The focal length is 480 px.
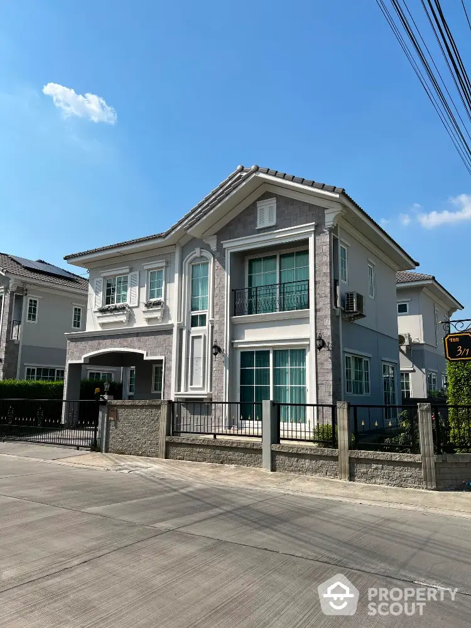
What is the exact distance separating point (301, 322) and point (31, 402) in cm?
992

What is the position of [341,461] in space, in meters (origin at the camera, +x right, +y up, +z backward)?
(2.27, -3.16, -10.35)

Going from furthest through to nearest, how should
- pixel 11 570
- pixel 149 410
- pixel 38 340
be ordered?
pixel 38 340 > pixel 149 410 > pixel 11 570

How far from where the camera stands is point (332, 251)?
46.8 ft

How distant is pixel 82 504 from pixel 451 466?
6.96m

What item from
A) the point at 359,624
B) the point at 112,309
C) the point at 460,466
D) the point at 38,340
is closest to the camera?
the point at 359,624

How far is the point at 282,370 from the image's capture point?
48.1 feet

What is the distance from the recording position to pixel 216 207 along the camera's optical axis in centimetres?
1576

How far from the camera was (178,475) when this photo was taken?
429 inches

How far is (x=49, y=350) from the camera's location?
25.9m

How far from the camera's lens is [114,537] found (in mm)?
6039

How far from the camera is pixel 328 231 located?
1409 cm

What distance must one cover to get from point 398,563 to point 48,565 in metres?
3.76

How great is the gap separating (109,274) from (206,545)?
1587cm

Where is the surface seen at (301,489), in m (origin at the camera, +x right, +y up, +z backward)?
(1.31, -3.48, -9.55)

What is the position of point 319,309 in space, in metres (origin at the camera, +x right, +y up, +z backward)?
(2.44, 0.14, -13.94)

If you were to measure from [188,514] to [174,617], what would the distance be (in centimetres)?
353

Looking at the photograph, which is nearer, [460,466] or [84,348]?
[460,466]

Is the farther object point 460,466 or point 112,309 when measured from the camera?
point 112,309

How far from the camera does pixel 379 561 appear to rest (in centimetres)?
538

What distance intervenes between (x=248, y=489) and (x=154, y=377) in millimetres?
12679

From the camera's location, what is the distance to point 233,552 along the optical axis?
5527 mm

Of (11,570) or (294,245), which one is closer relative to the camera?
(11,570)
